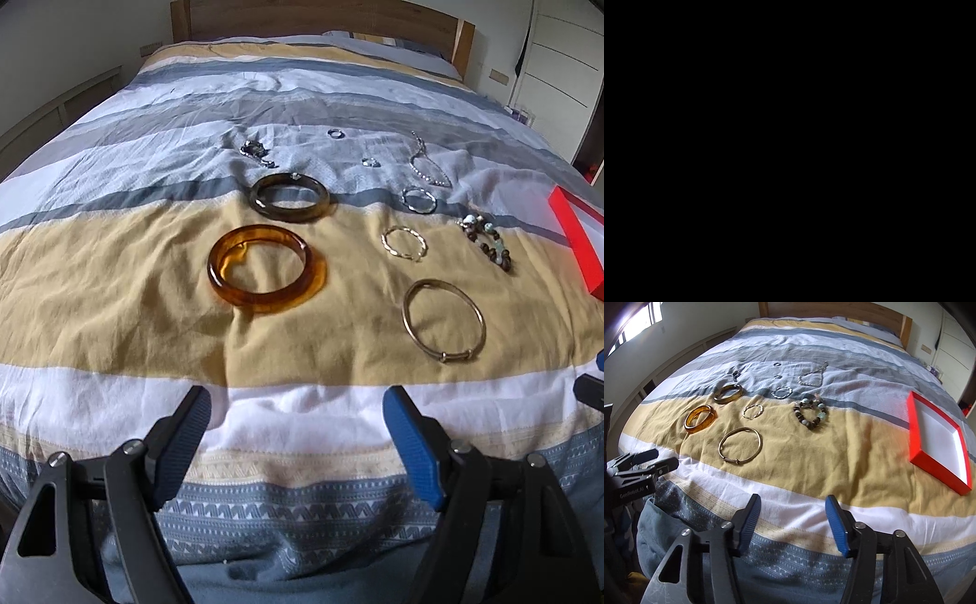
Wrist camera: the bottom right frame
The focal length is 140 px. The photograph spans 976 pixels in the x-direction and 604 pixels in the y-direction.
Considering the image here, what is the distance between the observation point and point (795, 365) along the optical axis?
0.348m

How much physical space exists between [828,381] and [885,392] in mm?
156

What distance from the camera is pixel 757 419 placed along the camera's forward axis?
9.21 inches

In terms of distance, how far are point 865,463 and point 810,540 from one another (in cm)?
12.8

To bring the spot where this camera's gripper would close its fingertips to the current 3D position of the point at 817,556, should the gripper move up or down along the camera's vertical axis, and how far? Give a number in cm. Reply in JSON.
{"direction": "down", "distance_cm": 6.7}

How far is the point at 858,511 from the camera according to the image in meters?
0.161

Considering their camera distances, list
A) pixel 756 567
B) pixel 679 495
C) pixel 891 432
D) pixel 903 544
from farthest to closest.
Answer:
pixel 891 432 > pixel 679 495 > pixel 756 567 > pixel 903 544

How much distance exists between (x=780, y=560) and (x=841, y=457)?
15.3 cm

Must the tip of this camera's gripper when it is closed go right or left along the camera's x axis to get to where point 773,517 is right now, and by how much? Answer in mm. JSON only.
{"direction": "left", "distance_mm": 23}

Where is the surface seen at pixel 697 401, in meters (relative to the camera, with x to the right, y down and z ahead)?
(-0.248, -0.152, 0.287)

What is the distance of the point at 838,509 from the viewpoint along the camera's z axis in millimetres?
93

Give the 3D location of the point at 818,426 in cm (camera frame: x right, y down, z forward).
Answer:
(4.2, -5.6, 22.8)

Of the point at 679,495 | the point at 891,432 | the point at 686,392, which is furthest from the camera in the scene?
the point at 686,392

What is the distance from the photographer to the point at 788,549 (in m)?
0.133

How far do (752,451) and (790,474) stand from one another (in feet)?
0.212

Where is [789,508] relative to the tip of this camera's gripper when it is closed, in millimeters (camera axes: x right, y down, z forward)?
(-5, 19, 30)

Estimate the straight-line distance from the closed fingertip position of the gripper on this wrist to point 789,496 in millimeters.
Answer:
42

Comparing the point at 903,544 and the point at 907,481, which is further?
the point at 907,481

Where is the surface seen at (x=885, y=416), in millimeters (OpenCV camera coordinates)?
(188, -91, 241)

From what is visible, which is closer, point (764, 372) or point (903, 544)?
point (903, 544)

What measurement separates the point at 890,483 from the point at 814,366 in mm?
361

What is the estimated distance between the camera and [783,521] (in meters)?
0.149

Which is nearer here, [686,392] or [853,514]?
[853,514]

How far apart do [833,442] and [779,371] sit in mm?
271

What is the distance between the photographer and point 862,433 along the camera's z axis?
0.213m

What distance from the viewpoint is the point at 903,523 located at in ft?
0.425

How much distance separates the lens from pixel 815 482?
17.7 centimetres
